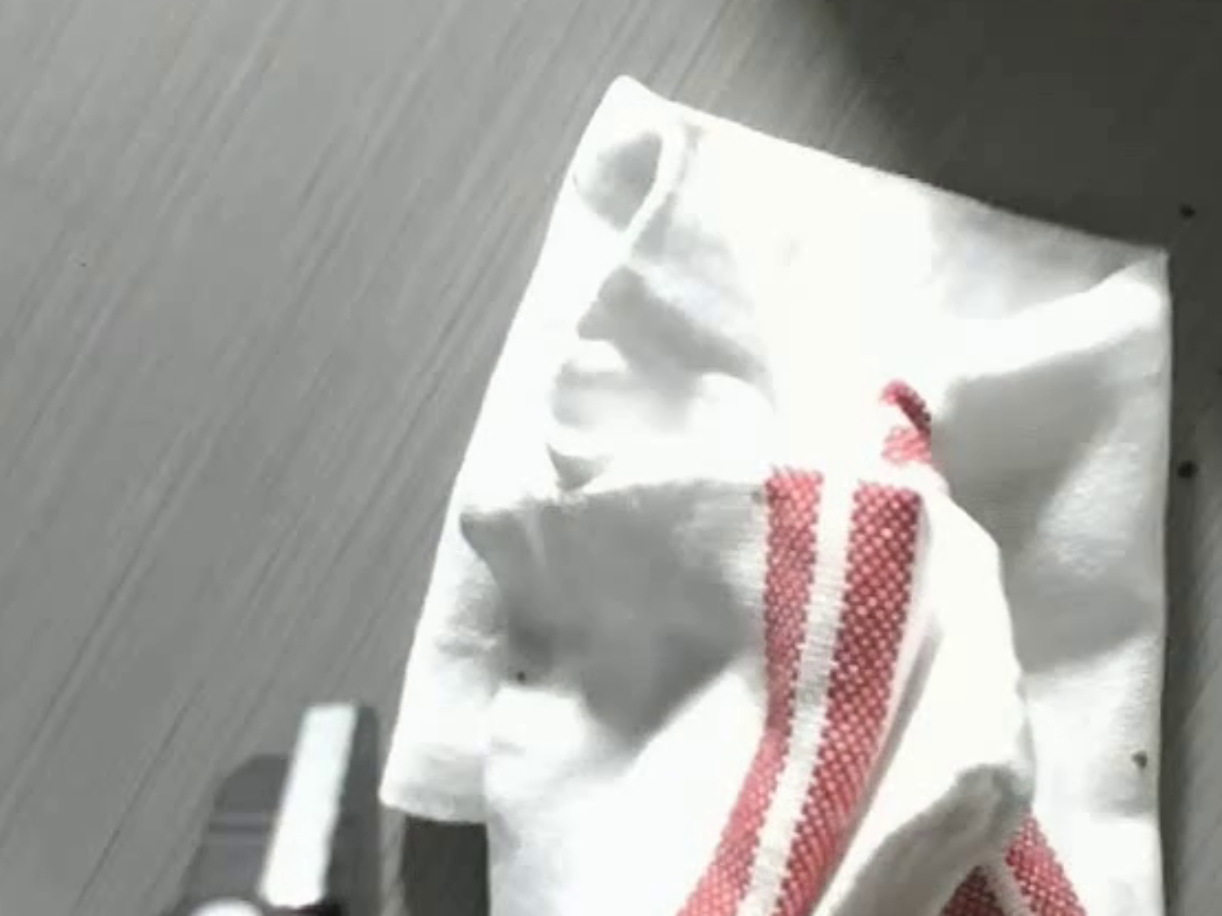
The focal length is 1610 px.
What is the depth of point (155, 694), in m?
0.314
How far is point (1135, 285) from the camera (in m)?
0.297
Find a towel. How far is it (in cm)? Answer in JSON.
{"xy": [758, 833], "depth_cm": 25.0}
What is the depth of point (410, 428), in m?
0.310
